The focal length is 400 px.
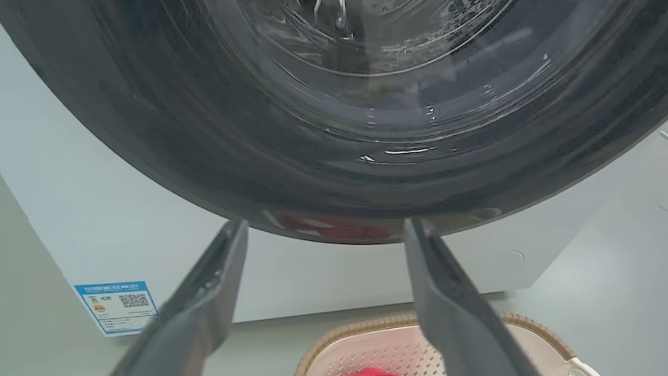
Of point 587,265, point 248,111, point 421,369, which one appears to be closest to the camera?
point 248,111

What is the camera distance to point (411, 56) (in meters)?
0.331

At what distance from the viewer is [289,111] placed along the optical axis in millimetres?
292

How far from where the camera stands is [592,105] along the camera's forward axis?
327 mm

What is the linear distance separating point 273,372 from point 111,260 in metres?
0.248

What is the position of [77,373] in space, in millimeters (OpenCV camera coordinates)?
(-312, 225, 450)

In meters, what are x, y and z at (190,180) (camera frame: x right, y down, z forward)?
(-0.101, -0.006, 0.280)

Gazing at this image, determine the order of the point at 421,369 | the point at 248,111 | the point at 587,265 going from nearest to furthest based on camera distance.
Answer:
the point at 248,111, the point at 421,369, the point at 587,265

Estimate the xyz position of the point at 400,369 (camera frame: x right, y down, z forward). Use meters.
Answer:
(0.082, 0.220, 0.465)

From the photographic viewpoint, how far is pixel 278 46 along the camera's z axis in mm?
281

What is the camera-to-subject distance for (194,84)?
0.249 m

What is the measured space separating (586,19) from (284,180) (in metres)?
0.256

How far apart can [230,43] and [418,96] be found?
0.158 metres

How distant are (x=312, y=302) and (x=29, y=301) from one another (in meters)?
0.390

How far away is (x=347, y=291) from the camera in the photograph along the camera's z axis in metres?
0.502

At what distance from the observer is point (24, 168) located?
0.916 ft

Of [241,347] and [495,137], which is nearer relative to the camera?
[495,137]

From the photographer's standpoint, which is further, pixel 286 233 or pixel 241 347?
pixel 241 347

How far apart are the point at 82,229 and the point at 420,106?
307 mm

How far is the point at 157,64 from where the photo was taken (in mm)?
232

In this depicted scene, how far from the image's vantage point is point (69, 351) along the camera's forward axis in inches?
18.40

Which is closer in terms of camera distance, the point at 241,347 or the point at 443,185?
the point at 443,185

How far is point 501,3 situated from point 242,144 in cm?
22.9
